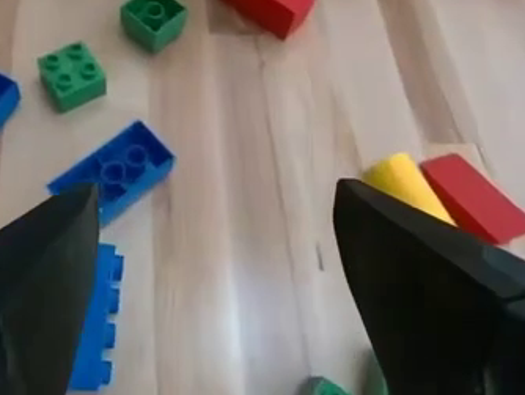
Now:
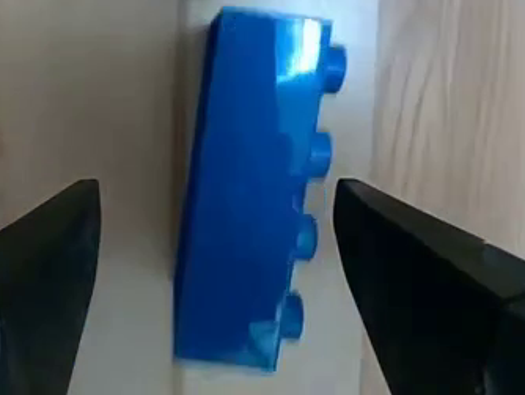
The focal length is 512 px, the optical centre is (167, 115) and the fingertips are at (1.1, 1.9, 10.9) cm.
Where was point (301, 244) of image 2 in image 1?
[107, 339]
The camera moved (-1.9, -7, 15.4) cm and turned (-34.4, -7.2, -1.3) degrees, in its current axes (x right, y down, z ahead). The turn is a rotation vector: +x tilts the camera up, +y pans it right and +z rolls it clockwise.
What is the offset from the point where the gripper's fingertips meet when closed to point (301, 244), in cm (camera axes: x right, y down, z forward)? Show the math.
Same point in image 1: (107, 339)
Lens distortion: small
Without the rotation = (107, 339) rotated by (34.4, 7.2, 1.3) degrees = (174, 16)
Disparity in y = 16 - 244 = -228 px
Pixels from centre = 16 - 115 = -99 px
Depth = (focal length × move down - pixels from centre × move ahead) / disparity = (512 × (-7) - (-99) × 15.4) / (-228) = (-3584 - (-1524.6)) / (-228) = -2059.4 / (-228) = 9.0 cm
Right of the camera = (x - centre x) × depth / focal length = (301 - 167) × 9.0 / 512 = 2.4 cm
Down from the camera = (y - centre y) × depth / focal length = (244 - 115) × 9.0 / 512 = 2.3 cm
From the fingertips = (right, down, depth) - fingertips = (2.4, 2.3, 9.0) - (1.1, 1.9, 10.9) = (1.3, 0.4, -1.9) cm
Between the fingers? yes
